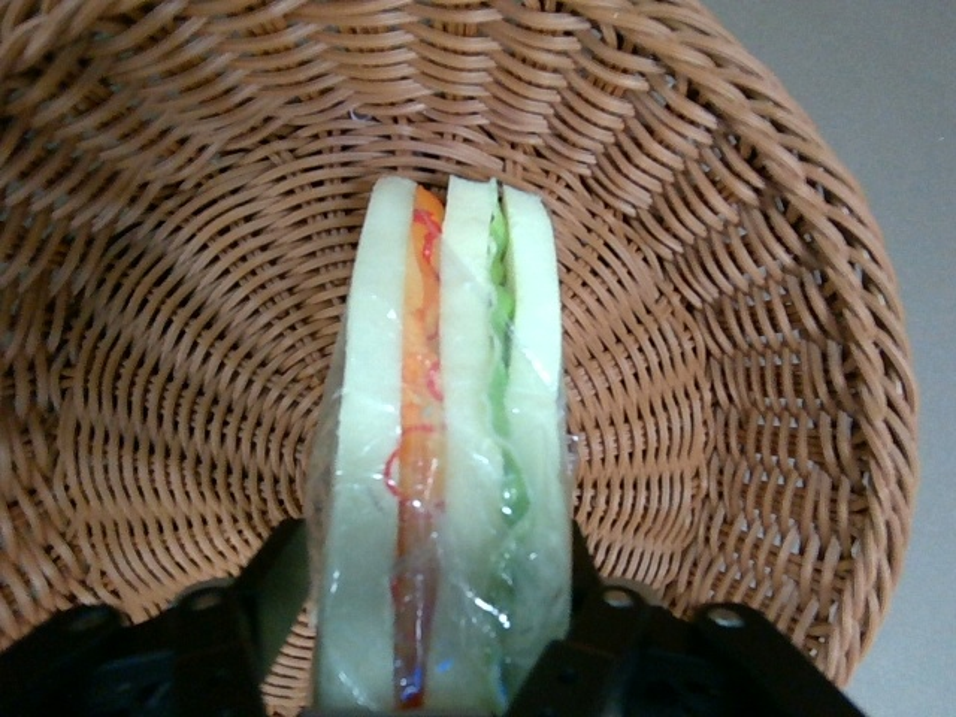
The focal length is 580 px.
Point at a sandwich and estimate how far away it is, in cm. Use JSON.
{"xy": [445, 507], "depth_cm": 12.0}
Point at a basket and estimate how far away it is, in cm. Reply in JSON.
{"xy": [197, 148], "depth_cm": 16.5}
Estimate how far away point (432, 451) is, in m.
0.124
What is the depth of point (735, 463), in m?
0.197
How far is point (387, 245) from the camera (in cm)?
14.5
